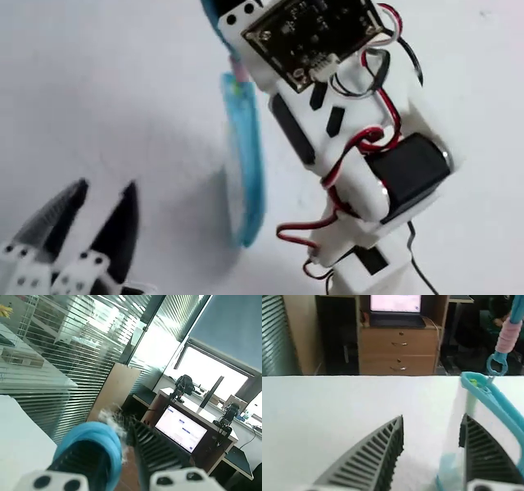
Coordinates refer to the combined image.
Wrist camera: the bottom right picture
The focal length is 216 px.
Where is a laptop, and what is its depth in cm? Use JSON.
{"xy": [397, 295], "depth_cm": 139.9}
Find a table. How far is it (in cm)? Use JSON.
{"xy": [334, 400], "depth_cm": 49.4}
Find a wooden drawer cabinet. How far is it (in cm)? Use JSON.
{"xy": [398, 349], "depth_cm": 137.2}
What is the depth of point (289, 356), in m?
1.073
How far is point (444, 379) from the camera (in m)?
0.613
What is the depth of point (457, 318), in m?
1.988
